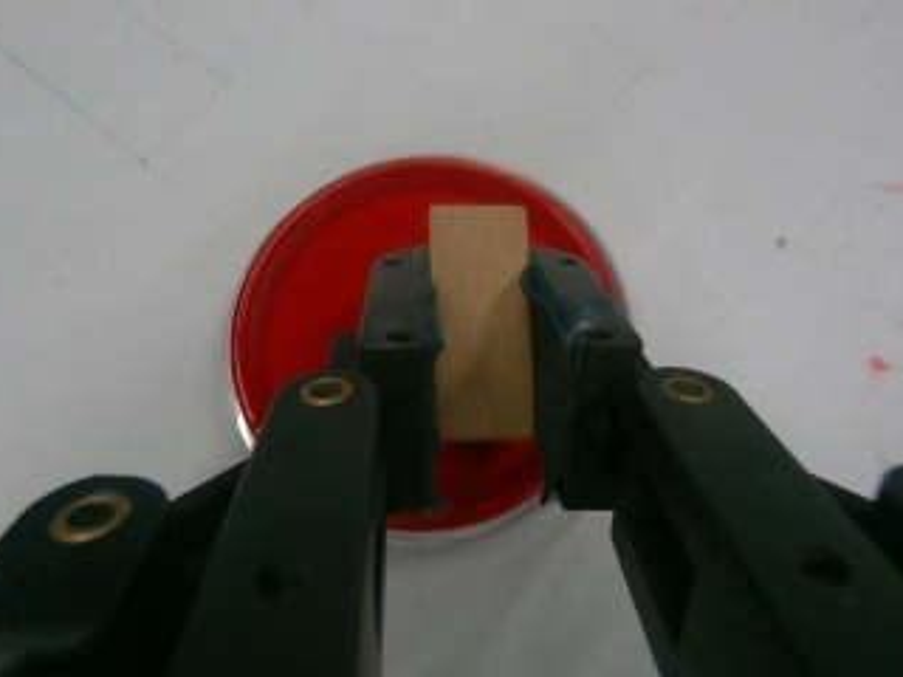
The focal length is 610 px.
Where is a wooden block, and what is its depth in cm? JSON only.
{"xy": [478, 232], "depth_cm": 10.4}
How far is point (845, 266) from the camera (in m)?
0.133
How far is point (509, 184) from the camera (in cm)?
12.7
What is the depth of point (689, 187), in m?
0.141
